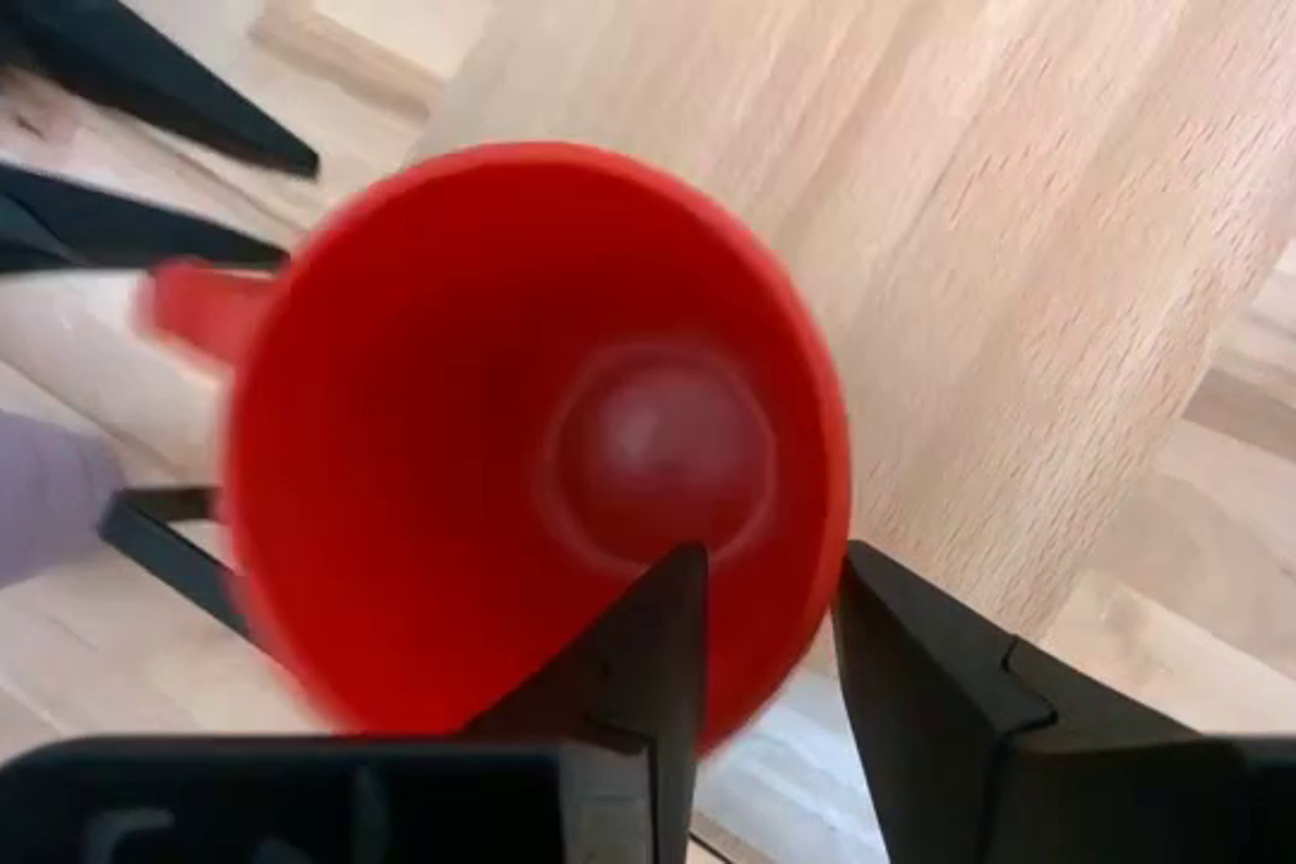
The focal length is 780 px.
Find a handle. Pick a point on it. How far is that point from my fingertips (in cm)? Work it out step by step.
Where the fingertips would meet: pixel (782, 571), depth ≈ 10.9 cm
Handle: pixel (202, 308), depth ≈ 12.2 cm
Forward = object depth − fingertip depth = 12.2 − 10.9 = 1.3 cm
Right of the fingertips ≈ -9.0 cm
Down from the fingertips ≈ -3.9 cm
Distance = √(forward² + right² + down²) = √(1.3² + (-9.0)² + (-3.9)²) = 9.9 cm
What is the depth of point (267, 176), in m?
0.375
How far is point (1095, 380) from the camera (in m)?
0.177
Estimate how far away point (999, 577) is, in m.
0.179
